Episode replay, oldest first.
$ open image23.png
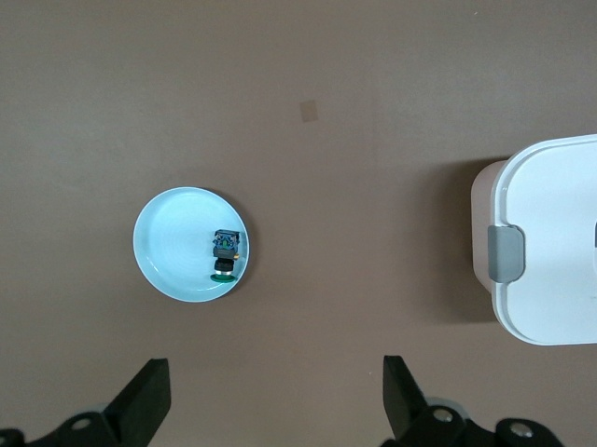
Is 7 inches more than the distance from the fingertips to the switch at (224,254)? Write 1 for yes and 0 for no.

0

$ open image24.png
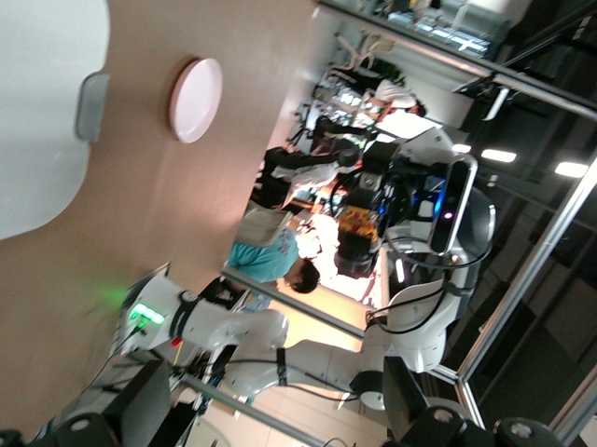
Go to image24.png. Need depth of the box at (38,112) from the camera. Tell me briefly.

Estimated at 11.0 inches.

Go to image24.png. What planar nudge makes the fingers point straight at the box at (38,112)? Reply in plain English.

7.7 inches to the left and 5.6 inches up in the tool frame.

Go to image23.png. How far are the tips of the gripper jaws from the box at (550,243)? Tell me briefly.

It measures 14.4 inches.

